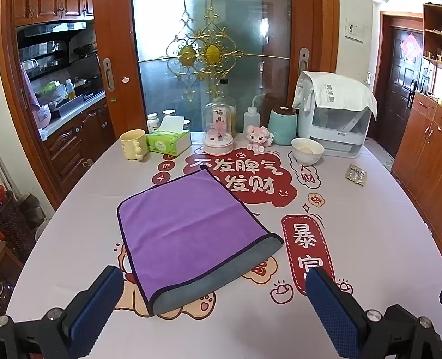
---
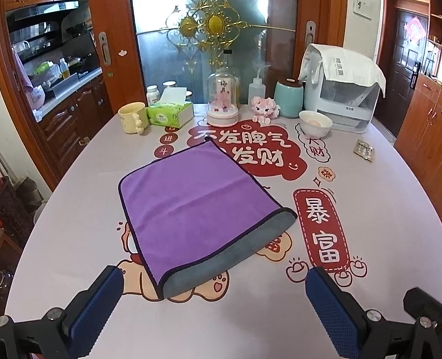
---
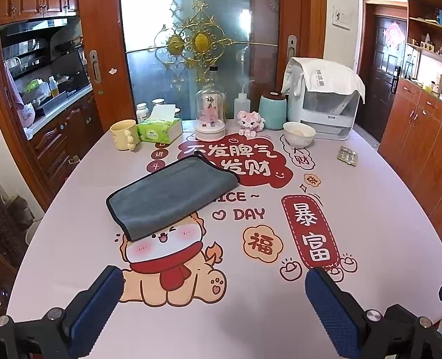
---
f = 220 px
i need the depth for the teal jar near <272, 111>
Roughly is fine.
It's roughly 78 cm from the lens.

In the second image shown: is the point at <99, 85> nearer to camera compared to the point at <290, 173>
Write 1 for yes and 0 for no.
0

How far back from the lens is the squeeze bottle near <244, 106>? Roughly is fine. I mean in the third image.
It's 79 cm away.

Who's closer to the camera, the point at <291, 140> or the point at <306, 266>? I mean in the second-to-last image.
That's the point at <306, 266>.

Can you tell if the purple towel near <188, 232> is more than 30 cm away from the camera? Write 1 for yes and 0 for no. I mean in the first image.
1

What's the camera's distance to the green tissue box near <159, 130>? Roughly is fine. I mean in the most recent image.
70 cm, roughly.

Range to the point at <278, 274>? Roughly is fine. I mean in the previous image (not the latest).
Roughly 34 cm from the viewpoint.

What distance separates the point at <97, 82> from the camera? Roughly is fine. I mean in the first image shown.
It's about 182 cm away.

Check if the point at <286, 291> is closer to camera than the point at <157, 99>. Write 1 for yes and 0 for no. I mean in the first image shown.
1

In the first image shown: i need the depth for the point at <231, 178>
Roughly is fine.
Around 64 cm.

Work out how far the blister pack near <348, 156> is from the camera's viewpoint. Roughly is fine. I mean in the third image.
Depth: 69 cm.

